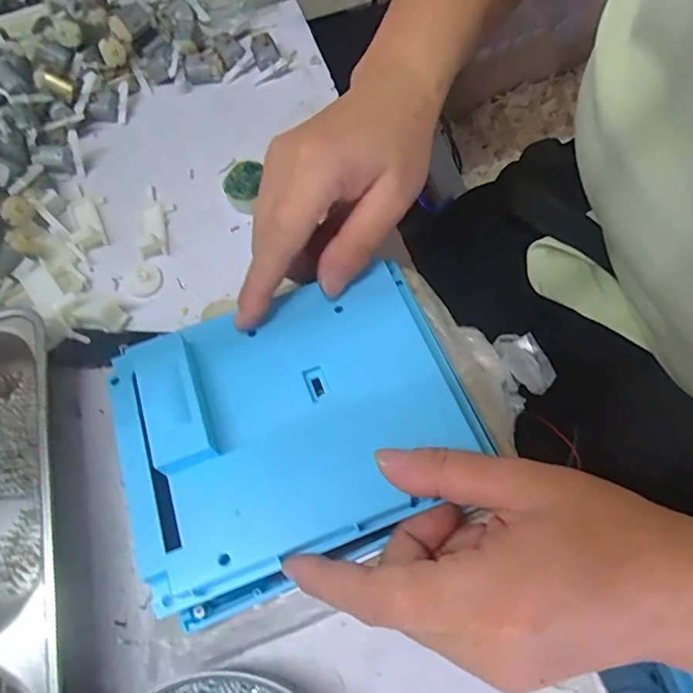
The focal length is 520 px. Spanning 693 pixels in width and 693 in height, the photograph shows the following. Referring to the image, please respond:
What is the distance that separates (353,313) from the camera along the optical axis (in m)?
0.259

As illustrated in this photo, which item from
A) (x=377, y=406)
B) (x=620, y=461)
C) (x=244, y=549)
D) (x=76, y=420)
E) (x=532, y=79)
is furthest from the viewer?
(x=532, y=79)

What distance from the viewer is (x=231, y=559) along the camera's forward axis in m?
0.209

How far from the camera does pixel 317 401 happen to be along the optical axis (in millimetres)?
238

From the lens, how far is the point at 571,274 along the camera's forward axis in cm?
35.1

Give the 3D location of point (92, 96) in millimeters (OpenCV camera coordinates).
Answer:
(-188, -186, 385)

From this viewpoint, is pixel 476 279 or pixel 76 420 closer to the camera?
pixel 76 420

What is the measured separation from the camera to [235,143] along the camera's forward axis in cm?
38.7

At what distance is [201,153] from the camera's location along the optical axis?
15.17 inches

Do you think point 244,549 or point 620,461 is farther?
point 620,461

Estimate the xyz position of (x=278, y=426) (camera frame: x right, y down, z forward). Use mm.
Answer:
(-30, 36, 233)

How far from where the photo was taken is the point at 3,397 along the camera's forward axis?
312 mm

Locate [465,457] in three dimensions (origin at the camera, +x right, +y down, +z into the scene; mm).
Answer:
(47, 44, 206)

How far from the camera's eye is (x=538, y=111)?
0.980 metres

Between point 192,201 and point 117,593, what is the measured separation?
252 mm

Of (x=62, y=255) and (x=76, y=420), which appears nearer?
(x=76, y=420)

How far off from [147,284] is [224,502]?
0.596ft

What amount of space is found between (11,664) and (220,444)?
14.6 centimetres

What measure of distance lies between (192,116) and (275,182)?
20.0cm

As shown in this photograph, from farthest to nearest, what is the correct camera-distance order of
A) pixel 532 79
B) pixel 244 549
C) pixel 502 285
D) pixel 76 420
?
pixel 532 79
pixel 502 285
pixel 76 420
pixel 244 549

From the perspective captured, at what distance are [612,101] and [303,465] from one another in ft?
0.693

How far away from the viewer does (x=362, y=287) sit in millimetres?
265

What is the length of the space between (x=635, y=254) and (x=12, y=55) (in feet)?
1.394
